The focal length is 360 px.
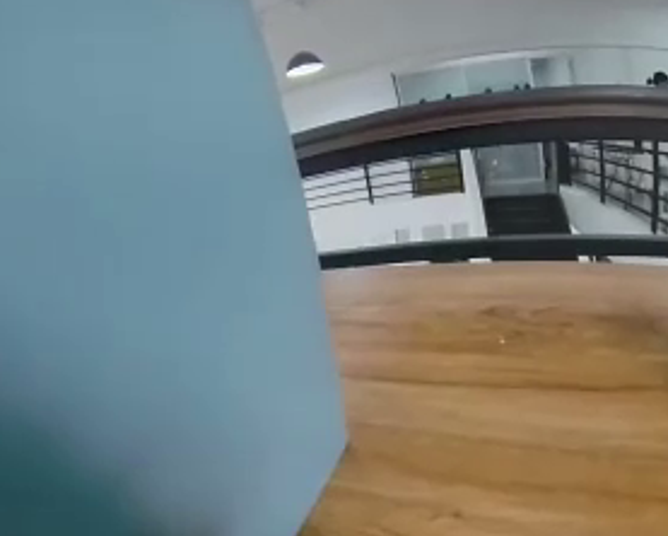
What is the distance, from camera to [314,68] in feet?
16.09

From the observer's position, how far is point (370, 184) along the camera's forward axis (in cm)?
648.5

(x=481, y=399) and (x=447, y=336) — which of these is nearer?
(x=481, y=399)

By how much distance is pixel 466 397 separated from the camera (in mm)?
261

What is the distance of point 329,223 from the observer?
6.75 metres

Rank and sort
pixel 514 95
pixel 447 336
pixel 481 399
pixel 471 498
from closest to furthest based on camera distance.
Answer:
1. pixel 471 498
2. pixel 481 399
3. pixel 447 336
4. pixel 514 95

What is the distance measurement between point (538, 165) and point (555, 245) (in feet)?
24.02

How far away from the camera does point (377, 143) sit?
2.051 ft

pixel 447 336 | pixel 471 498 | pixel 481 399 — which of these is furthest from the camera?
pixel 447 336

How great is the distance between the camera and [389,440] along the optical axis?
0.743 ft

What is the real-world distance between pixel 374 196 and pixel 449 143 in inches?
239.93

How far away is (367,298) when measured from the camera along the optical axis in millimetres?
471

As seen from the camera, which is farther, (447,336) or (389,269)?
(389,269)

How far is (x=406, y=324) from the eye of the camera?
38.5 cm

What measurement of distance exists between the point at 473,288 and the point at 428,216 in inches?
241.42

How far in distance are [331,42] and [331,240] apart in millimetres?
3252

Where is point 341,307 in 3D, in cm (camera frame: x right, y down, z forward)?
(1.0, 4.8, 45.5)

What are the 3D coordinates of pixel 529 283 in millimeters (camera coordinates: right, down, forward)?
(236, 10, 445)

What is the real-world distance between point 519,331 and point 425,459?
0.19m

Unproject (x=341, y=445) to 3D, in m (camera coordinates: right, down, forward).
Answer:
(0.009, 0.112, 0.218)

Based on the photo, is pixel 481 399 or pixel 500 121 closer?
pixel 481 399

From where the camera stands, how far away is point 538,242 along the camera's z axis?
61.6 centimetres

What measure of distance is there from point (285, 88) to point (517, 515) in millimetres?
7053
